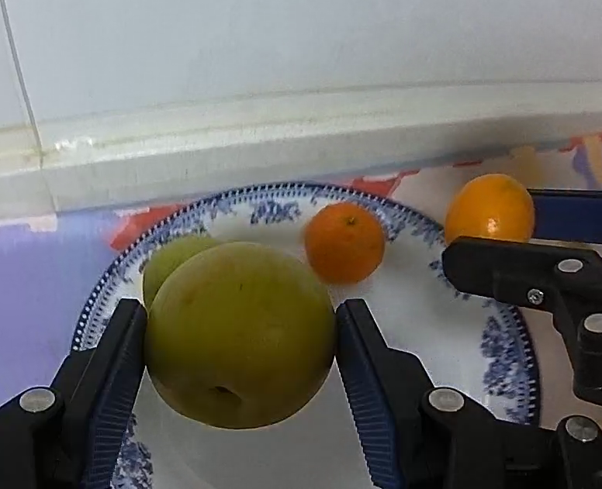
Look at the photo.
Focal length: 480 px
What depth would a depth sensor at the camera report for point (233, 378)? A rough figure will do.
10 centimetres
Of point (223, 463) and point (9, 308), is the latter farther from the camera?
yes
Depth-wise, point (331, 135) or point (109, 29): which comes first?
point (109, 29)
Between point (243, 38) and point (270, 430), which is nearer the lens?
point (270, 430)
I'm wondering how far point (233, 378) is from point (270, 430). A rough figure will do.
11 centimetres
